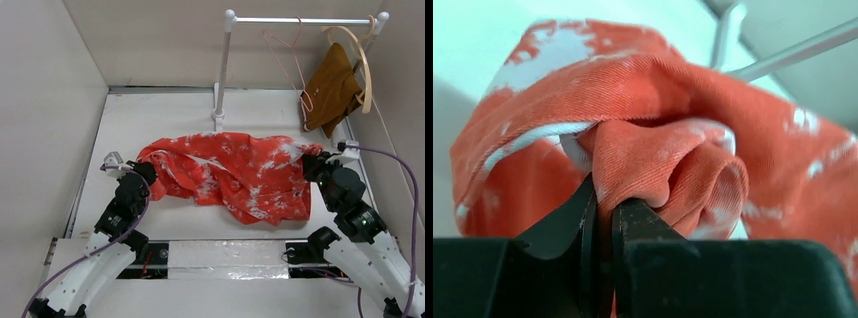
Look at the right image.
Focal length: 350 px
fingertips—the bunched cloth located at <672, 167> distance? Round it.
4 centimetres in a straight line.
